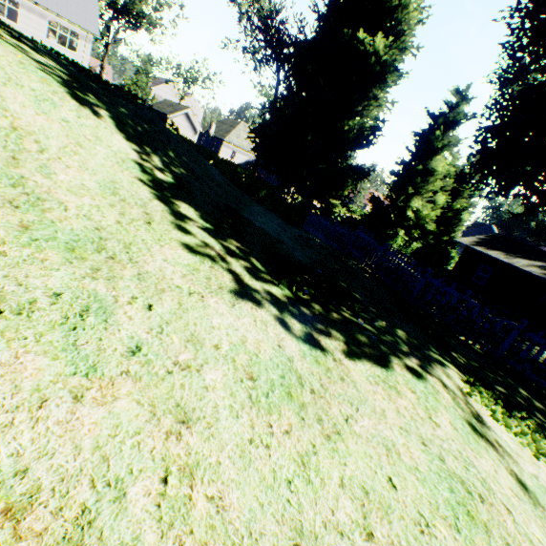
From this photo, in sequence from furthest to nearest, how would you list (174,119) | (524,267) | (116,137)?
1. (174,119)
2. (524,267)
3. (116,137)

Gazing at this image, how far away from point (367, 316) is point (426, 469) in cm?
281

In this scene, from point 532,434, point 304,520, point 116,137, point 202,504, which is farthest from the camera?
point 116,137

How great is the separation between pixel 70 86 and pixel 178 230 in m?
3.89

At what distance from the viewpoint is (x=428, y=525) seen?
1785 millimetres

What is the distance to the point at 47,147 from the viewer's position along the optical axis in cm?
351

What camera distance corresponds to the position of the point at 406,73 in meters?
27.7

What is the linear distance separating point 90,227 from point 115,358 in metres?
1.55

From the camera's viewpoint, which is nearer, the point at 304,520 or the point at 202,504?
the point at 202,504

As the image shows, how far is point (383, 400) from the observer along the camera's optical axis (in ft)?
9.20

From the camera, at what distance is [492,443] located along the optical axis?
3.19 m

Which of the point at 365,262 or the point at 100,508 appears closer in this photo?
the point at 100,508

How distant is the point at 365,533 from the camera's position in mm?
1561

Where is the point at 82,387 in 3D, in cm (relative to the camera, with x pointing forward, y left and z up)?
(146, 91, -54)

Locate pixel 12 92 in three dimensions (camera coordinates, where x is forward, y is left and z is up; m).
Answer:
(3.79, 3.20, 2.22)

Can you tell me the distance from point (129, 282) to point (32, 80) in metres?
4.18

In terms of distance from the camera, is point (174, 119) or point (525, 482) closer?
point (525, 482)

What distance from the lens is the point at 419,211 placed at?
1204 inches

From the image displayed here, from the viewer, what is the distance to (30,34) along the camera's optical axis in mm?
31485

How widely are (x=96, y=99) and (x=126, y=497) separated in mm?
6773

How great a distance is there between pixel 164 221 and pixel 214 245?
659 mm

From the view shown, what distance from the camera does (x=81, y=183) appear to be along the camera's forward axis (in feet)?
10.9

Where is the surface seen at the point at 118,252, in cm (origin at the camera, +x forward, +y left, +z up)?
(266, 134, 18)
